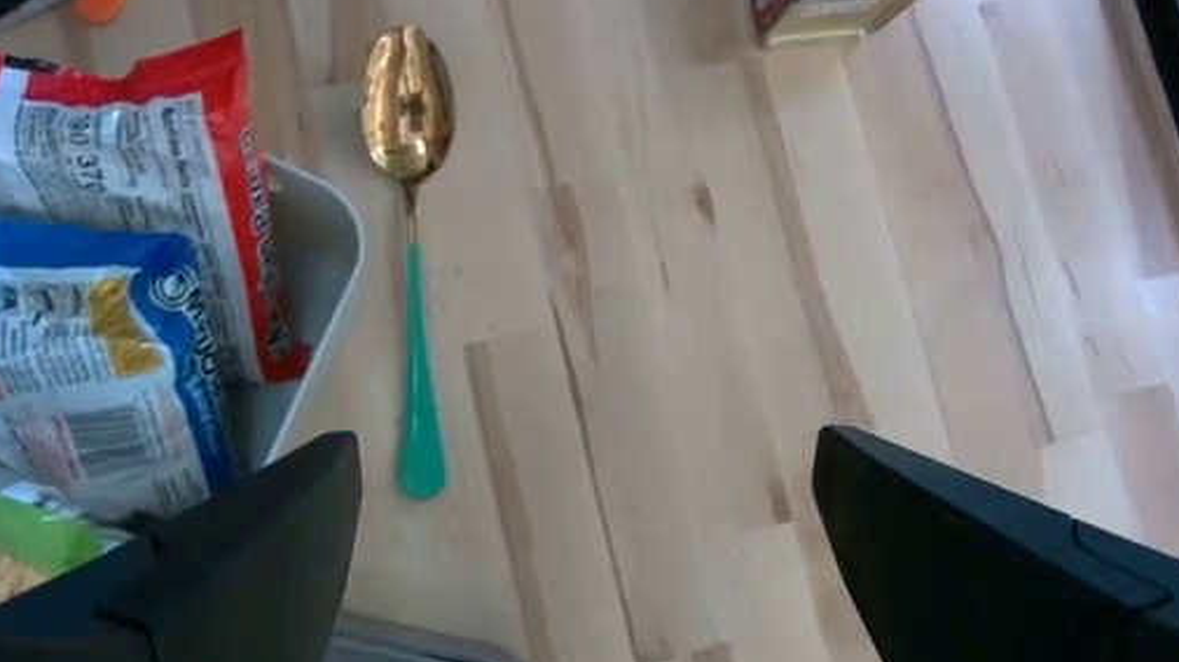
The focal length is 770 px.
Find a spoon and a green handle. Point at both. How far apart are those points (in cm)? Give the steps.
Spoon: pixel (405, 92), depth ~ 32.4 cm
Green handle: pixel (422, 466), depth ~ 32.9 cm
Difference in the image plane ~ 15.9 cm
Depth difference = 32.9 - 32.4 = 0.5 cm
Total distance = sqrt(difference in the image plane**2 + depth difference**2) = sqrt(15.9**2 + 0.5**2) = 15.9 cm
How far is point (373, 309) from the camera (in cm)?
33.6
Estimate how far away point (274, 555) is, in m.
0.079
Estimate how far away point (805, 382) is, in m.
0.361
